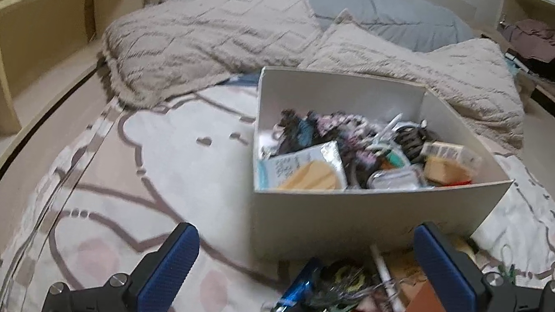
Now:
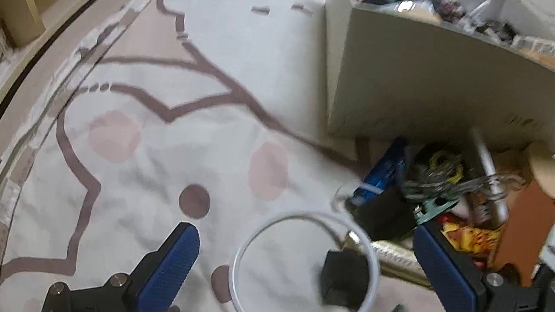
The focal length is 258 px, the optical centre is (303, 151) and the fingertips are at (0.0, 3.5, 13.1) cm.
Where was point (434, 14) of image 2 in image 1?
[336, 158]
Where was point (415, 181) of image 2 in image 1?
[320, 294]
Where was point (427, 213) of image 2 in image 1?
out of view
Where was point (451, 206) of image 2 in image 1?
[351, 308]
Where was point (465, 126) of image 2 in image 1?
[365, 243]
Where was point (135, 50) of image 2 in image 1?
[104, 180]
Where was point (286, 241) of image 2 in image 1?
out of view
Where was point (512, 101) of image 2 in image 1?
[405, 219]
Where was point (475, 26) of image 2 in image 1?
[376, 156]
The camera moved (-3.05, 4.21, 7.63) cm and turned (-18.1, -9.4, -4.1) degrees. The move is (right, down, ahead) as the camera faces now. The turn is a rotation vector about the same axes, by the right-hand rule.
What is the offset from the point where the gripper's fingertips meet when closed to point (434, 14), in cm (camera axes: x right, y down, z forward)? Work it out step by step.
In image 1: (336, 158)
Lens distortion: too large to triangulate
Depth by eye ~ 18.6 cm
Right of the camera ~ 11.7 cm
Down from the camera ~ -12.3 cm
From the fingertips = (right, down, depth) - fingertips = (11.7, -12.3, 18.6) - (0.0, 3.5, 13.1) = (11.7, -15.8, 5.5) cm
Would closing now pinch that exact spot? no
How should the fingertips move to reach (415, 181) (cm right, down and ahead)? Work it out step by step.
In image 1: (320, 294)
Lens distortion: too large to triangulate
Depth by eye ~ 16.4 cm
Right of the camera ~ 7.6 cm
Down from the camera ~ 2.1 cm
From the fingertips = (right, down, depth) - fingertips = (7.6, 2.1, 16.4) - (0.0, 3.5, 13.1) = (7.6, -1.4, 3.3) cm
Would closing now pinch that exact spot? no
